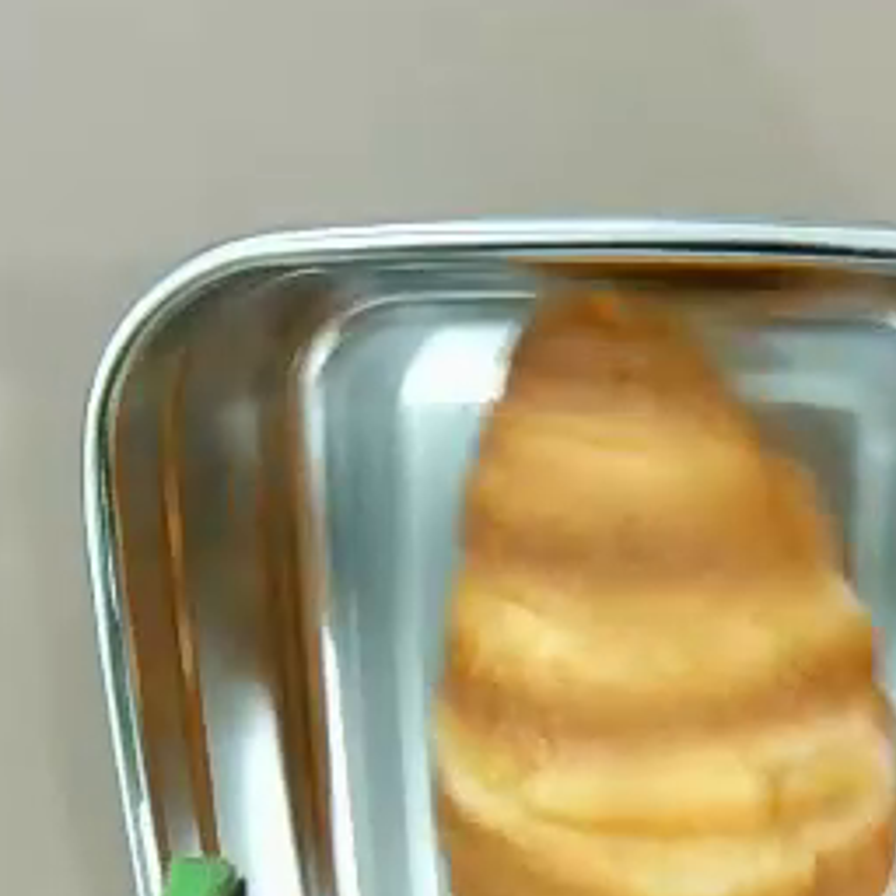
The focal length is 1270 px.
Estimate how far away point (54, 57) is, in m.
0.193
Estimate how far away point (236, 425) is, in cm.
17.8
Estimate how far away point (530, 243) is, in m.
0.138
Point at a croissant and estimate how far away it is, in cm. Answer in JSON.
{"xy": [663, 729], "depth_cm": 15.1}
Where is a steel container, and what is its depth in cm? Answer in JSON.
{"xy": [141, 481], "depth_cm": 15.3}
